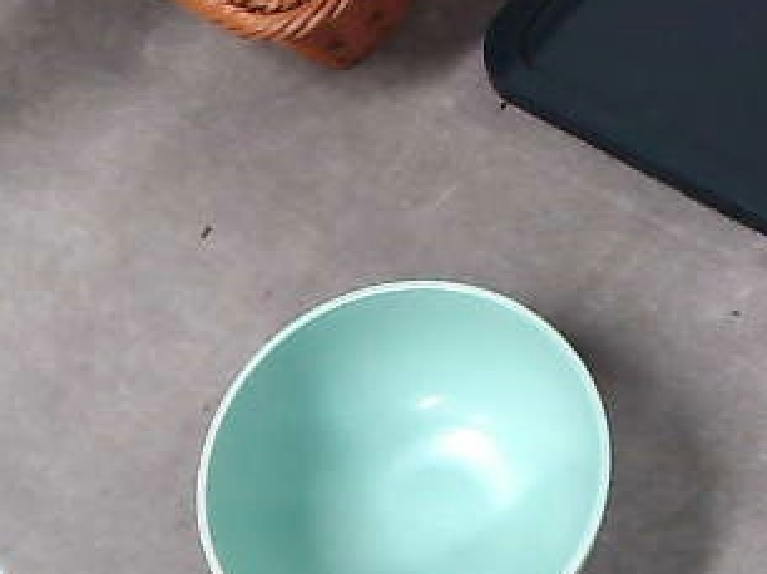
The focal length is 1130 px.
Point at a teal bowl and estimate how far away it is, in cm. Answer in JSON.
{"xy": [407, 457], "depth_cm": 37.4}
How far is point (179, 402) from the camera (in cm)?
42.5
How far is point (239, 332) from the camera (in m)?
0.43
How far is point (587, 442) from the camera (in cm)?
31.1
